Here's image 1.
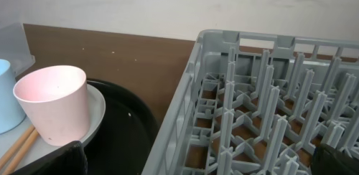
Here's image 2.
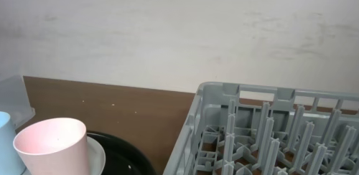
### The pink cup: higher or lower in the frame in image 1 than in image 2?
higher

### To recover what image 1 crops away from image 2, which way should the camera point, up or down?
up

